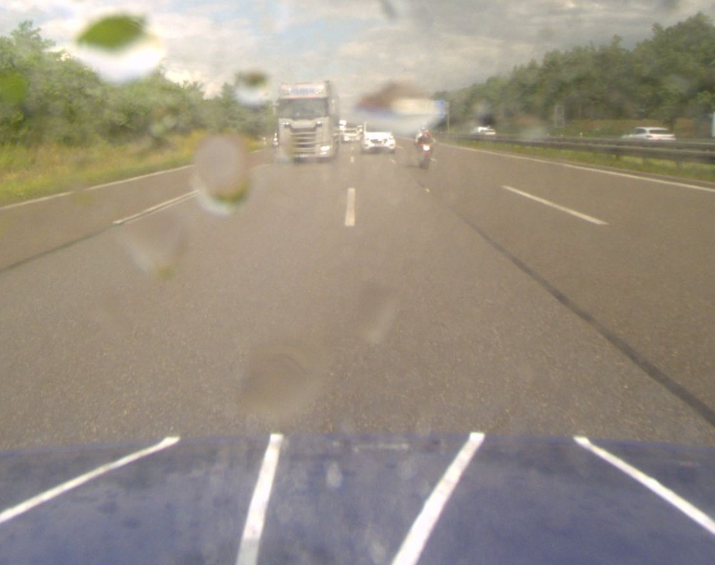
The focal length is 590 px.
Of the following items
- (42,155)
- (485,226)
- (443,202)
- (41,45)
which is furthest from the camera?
(41,45)

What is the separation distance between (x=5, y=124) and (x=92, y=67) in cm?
1075

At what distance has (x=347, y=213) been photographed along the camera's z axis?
11.6m

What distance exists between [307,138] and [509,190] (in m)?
13.7

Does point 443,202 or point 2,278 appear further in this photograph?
point 443,202

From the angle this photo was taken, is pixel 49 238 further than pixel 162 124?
No

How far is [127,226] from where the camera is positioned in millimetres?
10240

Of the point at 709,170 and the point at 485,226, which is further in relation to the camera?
the point at 709,170

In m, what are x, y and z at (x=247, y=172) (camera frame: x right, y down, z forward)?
(-4.38, -4.18, 22.40)

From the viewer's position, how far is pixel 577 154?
24.4m

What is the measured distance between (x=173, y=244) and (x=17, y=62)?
22575 millimetres

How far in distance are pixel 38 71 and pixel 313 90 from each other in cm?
1347

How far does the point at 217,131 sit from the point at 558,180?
4771 cm

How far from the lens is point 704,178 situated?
1626 centimetres

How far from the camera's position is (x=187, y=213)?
11.8m

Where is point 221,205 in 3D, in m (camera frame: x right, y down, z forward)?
(-3.15, -1.72, 13.17)

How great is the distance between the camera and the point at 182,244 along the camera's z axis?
8.62 meters

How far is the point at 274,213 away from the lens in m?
11.9

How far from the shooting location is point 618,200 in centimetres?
1351

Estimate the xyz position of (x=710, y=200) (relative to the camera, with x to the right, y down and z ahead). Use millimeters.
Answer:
(6941, -1756, 12925)

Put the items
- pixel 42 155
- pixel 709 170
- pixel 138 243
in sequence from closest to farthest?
1. pixel 138 243
2. pixel 709 170
3. pixel 42 155

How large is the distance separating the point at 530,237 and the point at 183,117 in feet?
158

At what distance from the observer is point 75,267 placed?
7240 millimetres
